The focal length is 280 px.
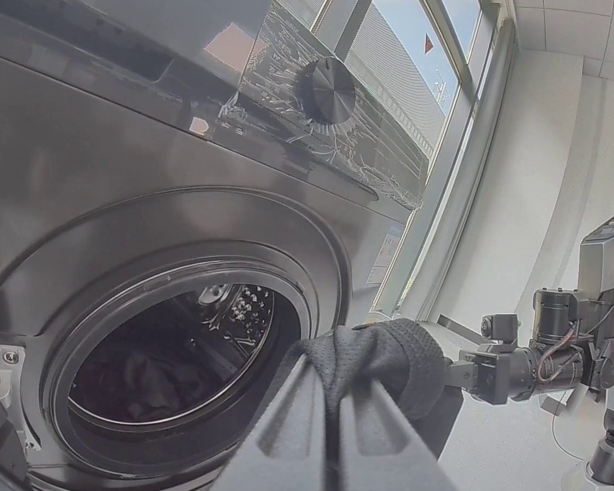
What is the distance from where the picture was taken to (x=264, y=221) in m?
0.247

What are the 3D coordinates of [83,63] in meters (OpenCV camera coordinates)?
(-0.121, -0.090, 0.105)

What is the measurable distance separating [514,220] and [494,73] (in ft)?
4.192

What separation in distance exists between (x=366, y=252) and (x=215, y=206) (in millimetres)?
241

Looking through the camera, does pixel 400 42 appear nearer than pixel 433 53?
Yes

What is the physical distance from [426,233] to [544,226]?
1.021 meters

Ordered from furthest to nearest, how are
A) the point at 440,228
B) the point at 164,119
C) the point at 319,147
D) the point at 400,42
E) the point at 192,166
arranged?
the point at 440,228 → the point at 400,42 → the point at 319,147 → the point at 192,166 → the point at 164,119

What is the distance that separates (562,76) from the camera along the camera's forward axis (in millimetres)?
1619

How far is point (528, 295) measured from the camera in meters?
1.943

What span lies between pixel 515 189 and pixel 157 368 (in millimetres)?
2580

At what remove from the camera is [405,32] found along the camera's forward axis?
45.92 inches

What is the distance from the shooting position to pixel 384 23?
3.428ft

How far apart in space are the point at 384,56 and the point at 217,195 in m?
1.347

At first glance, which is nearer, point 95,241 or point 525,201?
point 95,241

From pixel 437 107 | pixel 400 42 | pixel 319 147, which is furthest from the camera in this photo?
pixel 437 107

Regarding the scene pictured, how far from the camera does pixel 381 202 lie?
0.354m

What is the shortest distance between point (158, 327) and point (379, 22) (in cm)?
143.3

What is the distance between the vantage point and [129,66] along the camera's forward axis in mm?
121

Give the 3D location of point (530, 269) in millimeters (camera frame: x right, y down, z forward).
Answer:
(1803, 259, 1894)

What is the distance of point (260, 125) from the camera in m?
0.190

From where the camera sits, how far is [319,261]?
1.074ft

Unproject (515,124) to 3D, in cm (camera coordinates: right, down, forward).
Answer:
(182.9, -100.7, 191.3)

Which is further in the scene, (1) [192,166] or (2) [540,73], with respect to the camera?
(2) [540,73]
